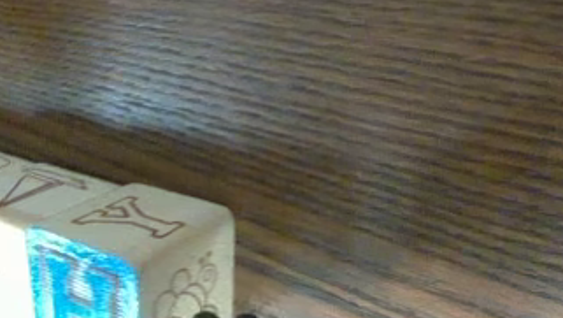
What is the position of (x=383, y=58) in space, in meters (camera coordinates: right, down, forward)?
(0.017, -0.017, 0.099)

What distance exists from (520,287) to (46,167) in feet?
0.370

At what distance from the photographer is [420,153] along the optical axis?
0.101m

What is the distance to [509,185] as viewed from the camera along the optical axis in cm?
9.5

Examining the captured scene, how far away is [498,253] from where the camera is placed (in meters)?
0.099

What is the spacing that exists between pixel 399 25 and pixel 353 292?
0.051m

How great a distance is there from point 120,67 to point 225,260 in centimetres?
5.0

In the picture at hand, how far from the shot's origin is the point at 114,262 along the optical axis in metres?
0.102

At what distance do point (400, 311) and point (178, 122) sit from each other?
60 mm

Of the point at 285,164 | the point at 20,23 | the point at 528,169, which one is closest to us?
the point at 528,169

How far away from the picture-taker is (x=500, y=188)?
0.096 meters

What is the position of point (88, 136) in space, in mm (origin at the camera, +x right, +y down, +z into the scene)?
(-49, -6, 139)

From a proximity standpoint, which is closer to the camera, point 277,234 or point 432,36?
point 432,36

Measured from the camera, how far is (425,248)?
0.343ft

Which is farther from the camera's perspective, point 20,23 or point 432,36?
point 20,23

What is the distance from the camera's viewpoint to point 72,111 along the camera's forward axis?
140mm

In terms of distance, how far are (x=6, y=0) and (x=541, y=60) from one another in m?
0.127

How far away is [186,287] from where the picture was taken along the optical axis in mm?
112

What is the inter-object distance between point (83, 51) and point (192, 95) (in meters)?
0.034

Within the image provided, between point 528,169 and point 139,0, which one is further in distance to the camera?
point 139,0

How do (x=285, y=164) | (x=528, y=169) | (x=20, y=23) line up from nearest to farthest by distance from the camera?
(x=528, y=169), (x=285, y=164), (x=20, y=23)

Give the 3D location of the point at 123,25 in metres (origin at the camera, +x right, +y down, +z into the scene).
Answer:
(-0.036, -0.030, 0.125)

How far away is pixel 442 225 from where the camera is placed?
10.2cm
